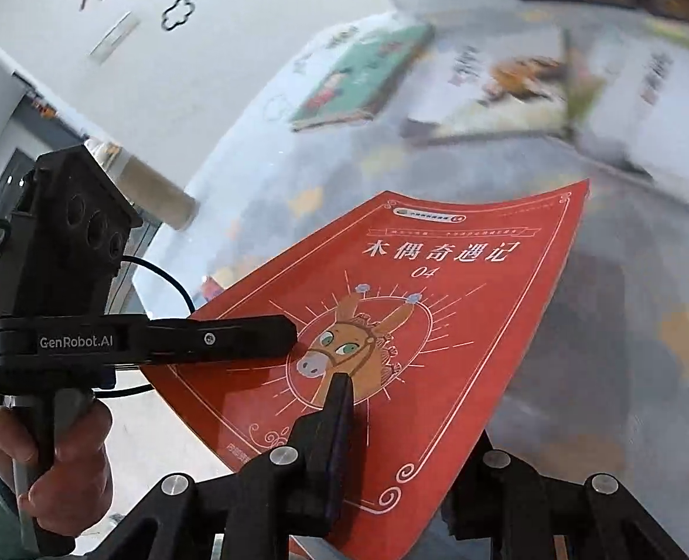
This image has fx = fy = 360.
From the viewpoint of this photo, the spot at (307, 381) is 140 millimeters away.
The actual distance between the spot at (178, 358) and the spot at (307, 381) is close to 54 millimeters.
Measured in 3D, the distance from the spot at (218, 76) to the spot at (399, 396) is 1707 millimeters.
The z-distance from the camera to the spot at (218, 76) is 1385 millimeters.
